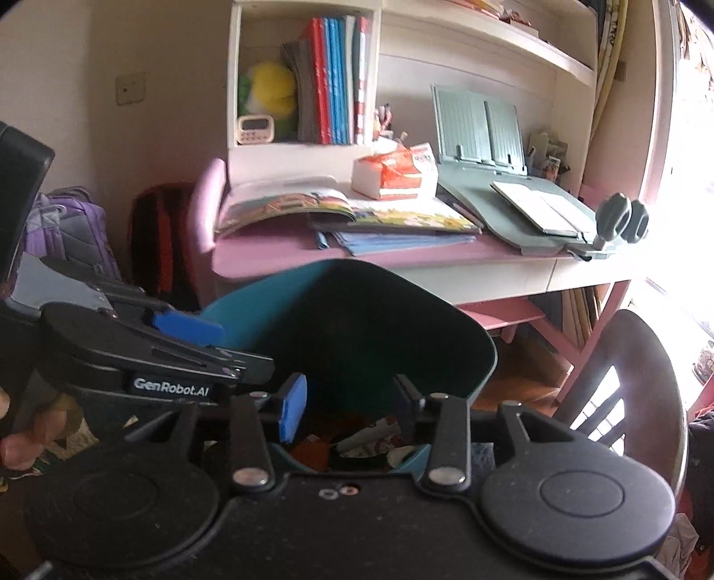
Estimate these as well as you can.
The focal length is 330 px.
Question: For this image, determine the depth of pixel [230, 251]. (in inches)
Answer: Roughly 15.5 inches

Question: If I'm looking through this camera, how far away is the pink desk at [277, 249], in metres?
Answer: Roughly 0.408 metres

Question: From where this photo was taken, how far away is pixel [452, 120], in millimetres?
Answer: Roughly 758 millimetres

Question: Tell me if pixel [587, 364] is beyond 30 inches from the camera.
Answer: No

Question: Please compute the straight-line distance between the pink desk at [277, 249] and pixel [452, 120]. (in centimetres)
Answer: Roughly 65.4 centimetres

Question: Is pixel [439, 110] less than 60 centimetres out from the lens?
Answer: No

